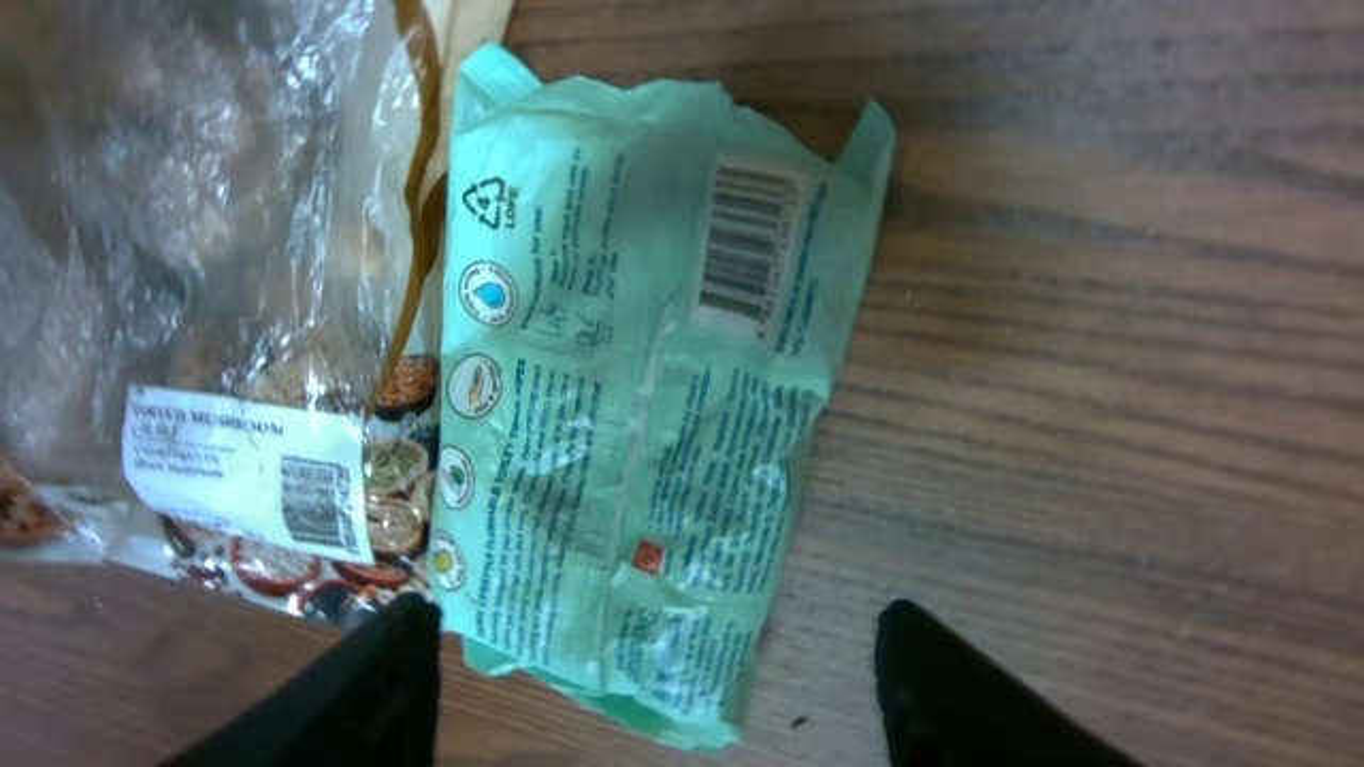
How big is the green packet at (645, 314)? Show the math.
True size: about 12.4 cm
Endpoints: (586, 704), (681, 83)
Size in the image = sqrt((681 - 586)^2 + (704 - 83)^2) = 628 px
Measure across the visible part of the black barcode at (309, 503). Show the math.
True size: about 1.4 cm
Endpoints: (282, 503), (346, 503)
Size in the image = 346 - 282 = 64 px
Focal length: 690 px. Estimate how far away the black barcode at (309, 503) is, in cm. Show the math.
Depth = focal length * true size / size in the image = 690 * 1.4 / 64 = 15.1 cm
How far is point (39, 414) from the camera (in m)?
0.143
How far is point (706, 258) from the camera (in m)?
0.116
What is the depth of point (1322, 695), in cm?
12.6
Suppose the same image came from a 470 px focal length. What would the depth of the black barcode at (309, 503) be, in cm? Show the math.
Depth = focal length * true size / size in the image = 470 * 1.4 / 64 = 10.3 cm
